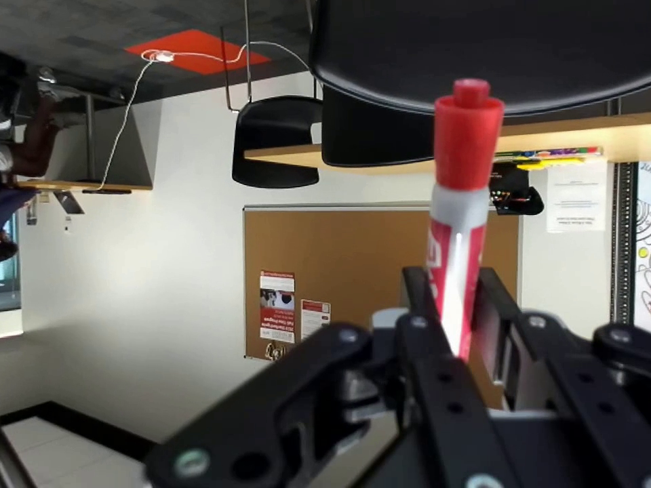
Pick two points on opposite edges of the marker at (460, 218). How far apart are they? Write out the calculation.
Actual span ≈ 1.7 cm
Edge pixels: (429, 214), (487, 222)
Span in pixels = √((487 − 429)² + (222 − 214)²) = 59 px
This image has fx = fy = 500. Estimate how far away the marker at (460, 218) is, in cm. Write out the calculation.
Distance = focal length × actual span / span in pixels = 500 × 1.7 / 59 = 14.4 cm
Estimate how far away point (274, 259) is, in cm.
316.0
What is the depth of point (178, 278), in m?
3.676
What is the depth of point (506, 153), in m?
1.699
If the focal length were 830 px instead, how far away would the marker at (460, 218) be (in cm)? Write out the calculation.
Distance = focal length × actual span / span in pixels = 830 × 1.7 / 59 = 23.9 cm
